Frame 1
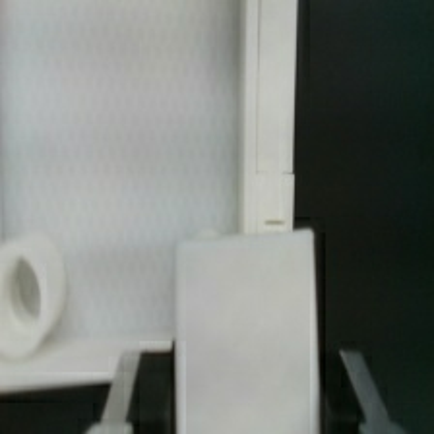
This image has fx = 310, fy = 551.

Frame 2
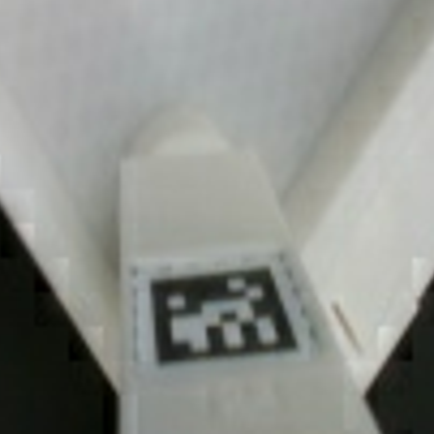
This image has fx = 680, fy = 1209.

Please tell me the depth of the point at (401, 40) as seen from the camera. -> approx. 7.1 inches
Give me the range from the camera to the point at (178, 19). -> approx. 7.0 inches
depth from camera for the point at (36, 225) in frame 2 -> approx. 6.0 inches
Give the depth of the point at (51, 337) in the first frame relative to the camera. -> approx. 7.2 inches
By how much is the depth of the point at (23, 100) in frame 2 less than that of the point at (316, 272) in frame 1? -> 1.2 inches
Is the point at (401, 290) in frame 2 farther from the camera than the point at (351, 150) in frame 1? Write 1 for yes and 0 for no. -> 0
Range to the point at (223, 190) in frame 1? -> approx. 7.5 inches
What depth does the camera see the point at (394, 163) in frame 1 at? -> approx. 8.2 inches
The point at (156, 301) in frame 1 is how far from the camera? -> approx. 7.5 inches
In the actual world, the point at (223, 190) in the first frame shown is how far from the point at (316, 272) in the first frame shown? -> approx. 2.8 inches
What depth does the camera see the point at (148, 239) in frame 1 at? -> approx. 7.4 inches
